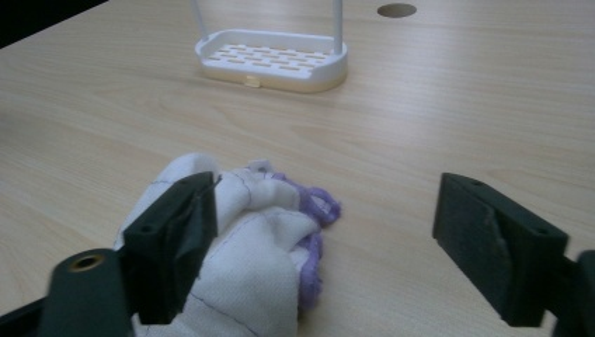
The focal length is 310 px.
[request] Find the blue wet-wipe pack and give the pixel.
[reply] no blue wet-wipe pack in this image
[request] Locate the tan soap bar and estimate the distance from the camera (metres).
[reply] can't see any tan soap bar
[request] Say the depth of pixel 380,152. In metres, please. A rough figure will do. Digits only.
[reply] 0.22
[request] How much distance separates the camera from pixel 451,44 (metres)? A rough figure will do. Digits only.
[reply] 0.32
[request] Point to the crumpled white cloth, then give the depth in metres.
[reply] 239,259, 0.11 m
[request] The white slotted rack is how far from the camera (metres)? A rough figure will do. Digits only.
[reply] 0.31
